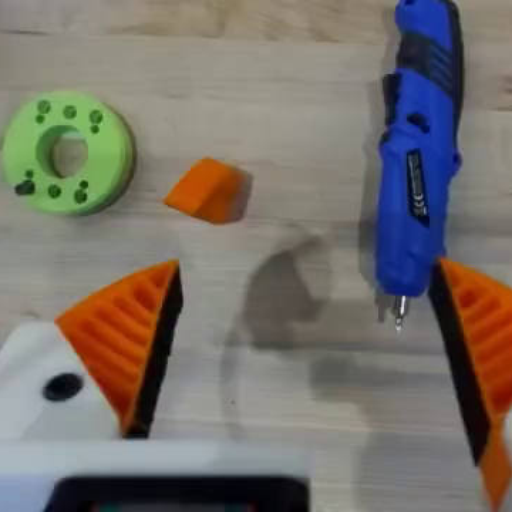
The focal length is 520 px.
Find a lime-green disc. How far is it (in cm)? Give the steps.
Position in the image: (68, 135)
Opposite edges: (2, 153), (134, 153)
Size in pixels = 134 - 2 = 132 px
Physical size: about 9.3 cm
Depth = focal length * physical size / size in pixels = 520 * 9.3 / 132 = 36.6 cm
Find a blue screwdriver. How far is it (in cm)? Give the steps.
Position in the image: (421, 142)
Opposite edges: (382, 160), (459, 164)
Size in pixels = sqrt((459 - 382)^2 + (164 - 160)^2) = 77 px
Physical size: about 5.1 cm
Depth = focal length * physical size / size in pixels = 520 * 5.1 / 77 = 34.4 cm
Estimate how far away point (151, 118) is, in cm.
38.6
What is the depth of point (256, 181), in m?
0.382
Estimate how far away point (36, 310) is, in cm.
38.7
